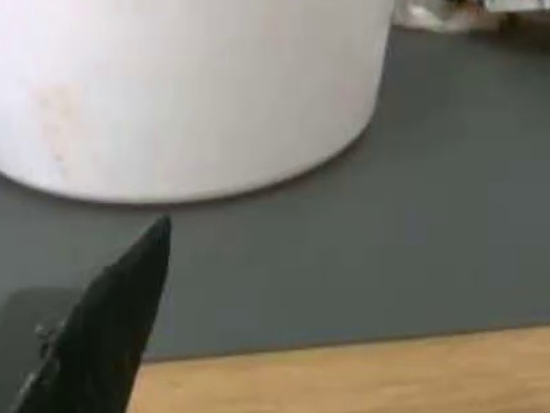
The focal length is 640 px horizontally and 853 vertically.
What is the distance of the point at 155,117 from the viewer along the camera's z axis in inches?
9.64

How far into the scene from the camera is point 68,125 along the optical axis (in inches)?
9.86

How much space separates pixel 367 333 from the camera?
19.4cm

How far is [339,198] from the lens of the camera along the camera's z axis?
0.259m

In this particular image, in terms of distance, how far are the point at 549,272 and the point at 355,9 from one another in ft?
0.362

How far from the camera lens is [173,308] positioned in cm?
20.7

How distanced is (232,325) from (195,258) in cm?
3.5

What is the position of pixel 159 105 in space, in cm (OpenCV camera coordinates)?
(-4.1, -2.7, 24.3)

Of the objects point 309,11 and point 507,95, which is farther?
point 507,95

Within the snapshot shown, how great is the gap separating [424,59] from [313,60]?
0.153 meters

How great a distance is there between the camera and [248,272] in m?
0.221

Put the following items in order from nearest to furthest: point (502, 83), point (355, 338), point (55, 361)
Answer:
point (55, 361)
point (355, 338)
point (502, 83)

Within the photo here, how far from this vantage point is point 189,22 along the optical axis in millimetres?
229

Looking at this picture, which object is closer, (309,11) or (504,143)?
(309,11)

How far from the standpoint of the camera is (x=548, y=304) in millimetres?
201

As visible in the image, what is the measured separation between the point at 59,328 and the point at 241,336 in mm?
102

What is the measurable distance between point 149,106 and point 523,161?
163mm

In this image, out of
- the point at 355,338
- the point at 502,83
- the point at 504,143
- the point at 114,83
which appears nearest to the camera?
the point at 355,338

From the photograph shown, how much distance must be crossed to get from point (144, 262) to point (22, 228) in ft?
0.456

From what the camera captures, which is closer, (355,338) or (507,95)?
(355,338)

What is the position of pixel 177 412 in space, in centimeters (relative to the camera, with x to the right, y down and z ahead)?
(-2.6, 4.1, 17.4)

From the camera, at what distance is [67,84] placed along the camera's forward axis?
0.794 feet

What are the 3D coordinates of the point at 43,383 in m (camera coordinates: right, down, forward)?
(-0.031, 0.018, 0.091)
